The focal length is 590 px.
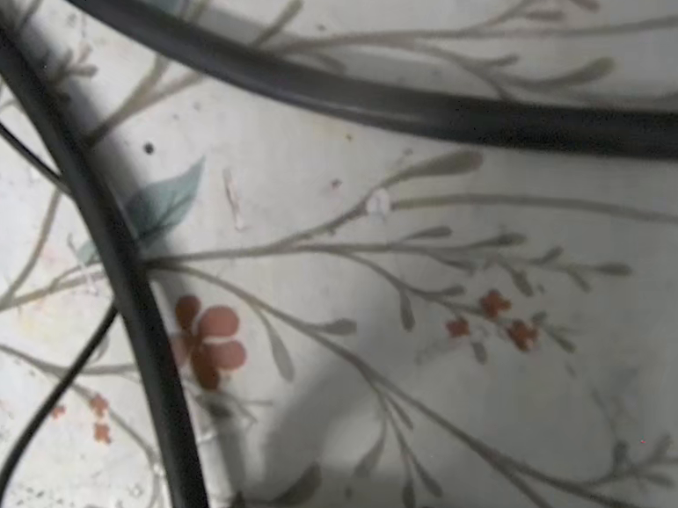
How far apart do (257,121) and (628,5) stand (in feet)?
0.179

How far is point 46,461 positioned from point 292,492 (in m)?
0.050

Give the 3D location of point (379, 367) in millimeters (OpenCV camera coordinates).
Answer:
(6, 16, 96)

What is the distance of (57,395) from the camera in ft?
0.367

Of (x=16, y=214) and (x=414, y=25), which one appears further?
(x=16, y=214)

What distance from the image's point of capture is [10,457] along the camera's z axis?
11.9 centimetres

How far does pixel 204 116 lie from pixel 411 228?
1.46 inches

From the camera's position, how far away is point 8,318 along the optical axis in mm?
112

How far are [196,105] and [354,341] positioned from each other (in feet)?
0.144

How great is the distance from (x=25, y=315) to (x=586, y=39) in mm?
105

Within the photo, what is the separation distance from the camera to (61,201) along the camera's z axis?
4.11 inches

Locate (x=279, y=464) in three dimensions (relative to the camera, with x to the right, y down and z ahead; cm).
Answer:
(-1.0, 3.3, 10.4)

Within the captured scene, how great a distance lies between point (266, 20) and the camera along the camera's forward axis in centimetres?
8.9

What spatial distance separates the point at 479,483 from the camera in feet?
0.312

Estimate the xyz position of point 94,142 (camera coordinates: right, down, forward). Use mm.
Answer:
(-42, -18, 100)

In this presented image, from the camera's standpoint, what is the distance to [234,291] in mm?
99

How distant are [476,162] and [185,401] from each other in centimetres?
6.0

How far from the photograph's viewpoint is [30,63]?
0.329 ft

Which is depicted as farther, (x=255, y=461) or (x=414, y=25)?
(x=255, y=461)

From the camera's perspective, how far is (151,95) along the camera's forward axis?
0.315 ft
